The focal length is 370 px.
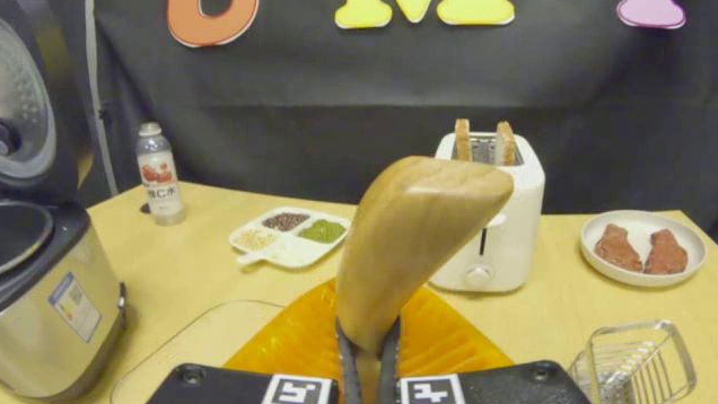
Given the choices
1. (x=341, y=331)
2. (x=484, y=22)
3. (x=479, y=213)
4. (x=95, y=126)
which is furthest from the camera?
(x=95, y=126)

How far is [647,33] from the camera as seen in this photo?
45.1cm

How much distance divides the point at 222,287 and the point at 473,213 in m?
0.402

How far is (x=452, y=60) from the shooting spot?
60.0 cm

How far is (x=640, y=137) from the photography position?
0.544 meters

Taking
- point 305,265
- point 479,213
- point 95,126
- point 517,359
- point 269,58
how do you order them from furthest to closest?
point 95,126, point 269,58, point 305,265, point 517,359, point 479,213

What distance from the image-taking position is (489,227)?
13.96 inches

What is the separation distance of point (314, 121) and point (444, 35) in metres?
0.321

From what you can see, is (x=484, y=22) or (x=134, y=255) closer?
(x=134, y=255)

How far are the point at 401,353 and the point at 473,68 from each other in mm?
626

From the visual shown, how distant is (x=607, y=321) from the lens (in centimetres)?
30.5

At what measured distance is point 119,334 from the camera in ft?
0.991

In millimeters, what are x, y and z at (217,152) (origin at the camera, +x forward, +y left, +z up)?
(780, 328, 118)

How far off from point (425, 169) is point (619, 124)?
2.244ft

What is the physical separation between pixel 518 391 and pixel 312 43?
720mm

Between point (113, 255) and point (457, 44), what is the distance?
716 mm

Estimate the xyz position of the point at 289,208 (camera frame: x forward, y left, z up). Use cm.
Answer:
(61.7, 12.0, -1.4)

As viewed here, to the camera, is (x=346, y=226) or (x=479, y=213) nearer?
(x=479, y=213)

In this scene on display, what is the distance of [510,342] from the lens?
31.2 cm

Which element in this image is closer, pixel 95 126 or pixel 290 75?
pixel 290 75

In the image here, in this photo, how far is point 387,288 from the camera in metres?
0.095

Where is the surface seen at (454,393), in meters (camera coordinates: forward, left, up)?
(0.069, -0.020, -0.050)

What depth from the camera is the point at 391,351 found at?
0.317ft
